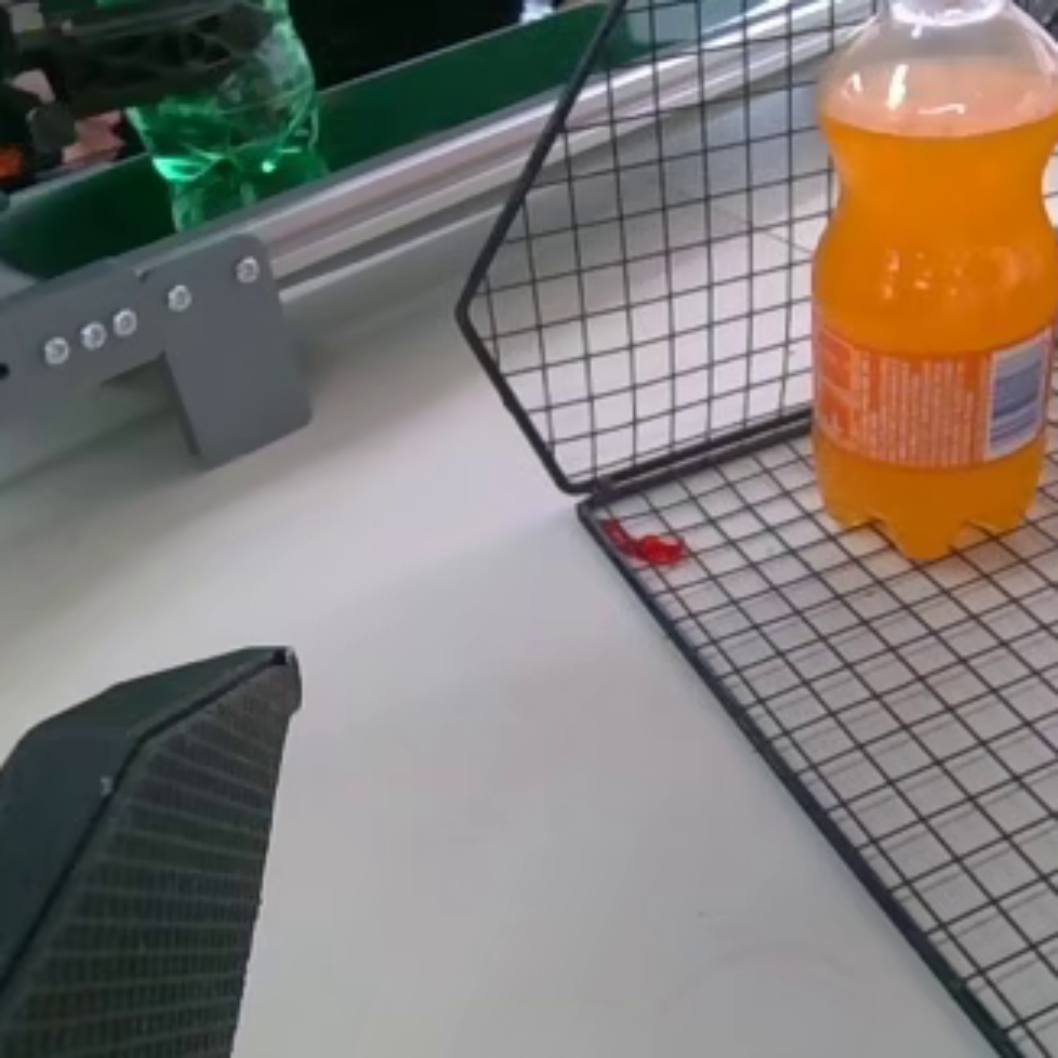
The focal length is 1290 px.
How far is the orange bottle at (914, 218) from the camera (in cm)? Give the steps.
Actual size: about 5.1 cm
Endpoints: (828, 215), (1048, 223)
Size in the image = sqrt((1048 - 828)^2 + (223 - 215)^2) = 220 px
Distance = focal length * actual size / size in the image = 1290 * 5.1 / 220 = 29.9 cm
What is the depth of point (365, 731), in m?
0.320
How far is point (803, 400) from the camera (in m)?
0.419
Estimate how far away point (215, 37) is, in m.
0.386
